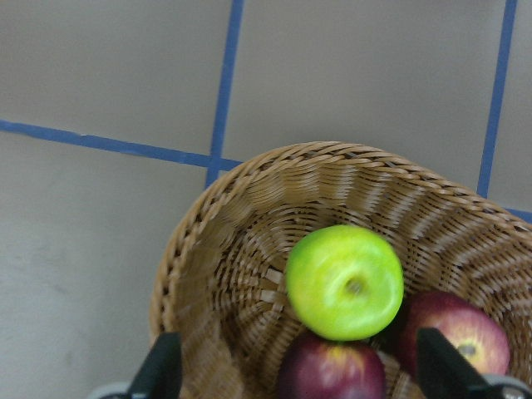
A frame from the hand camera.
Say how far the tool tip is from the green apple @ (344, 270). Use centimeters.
10.0cm
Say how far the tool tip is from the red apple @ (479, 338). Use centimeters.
17.0cm
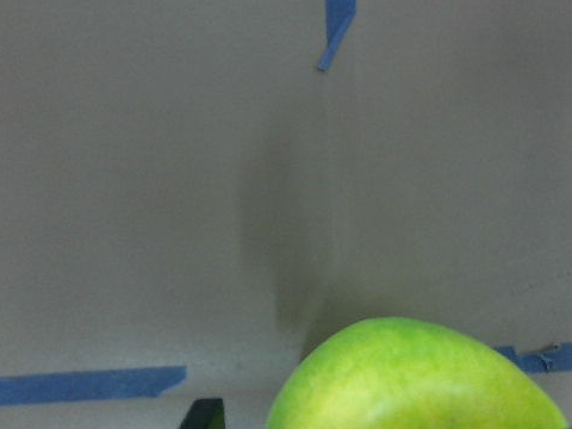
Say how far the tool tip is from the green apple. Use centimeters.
2.8cm
